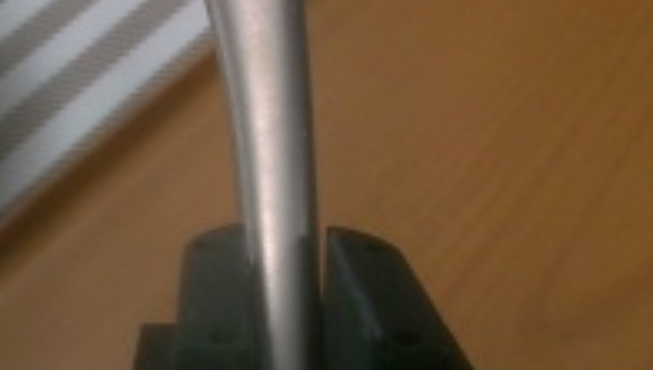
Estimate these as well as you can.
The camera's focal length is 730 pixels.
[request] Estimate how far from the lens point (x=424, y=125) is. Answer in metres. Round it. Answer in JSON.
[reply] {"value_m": 0.23}
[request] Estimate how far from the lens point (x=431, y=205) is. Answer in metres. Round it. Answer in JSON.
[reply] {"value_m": 0.21}
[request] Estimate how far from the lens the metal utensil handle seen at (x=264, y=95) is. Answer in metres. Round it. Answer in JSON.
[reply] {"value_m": 0.10}
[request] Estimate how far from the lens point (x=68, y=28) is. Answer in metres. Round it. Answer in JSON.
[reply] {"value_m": 0.23}
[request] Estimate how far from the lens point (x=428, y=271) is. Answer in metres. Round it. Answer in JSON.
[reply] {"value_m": 0.20}
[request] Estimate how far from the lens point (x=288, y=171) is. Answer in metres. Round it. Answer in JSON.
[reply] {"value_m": 0.10}
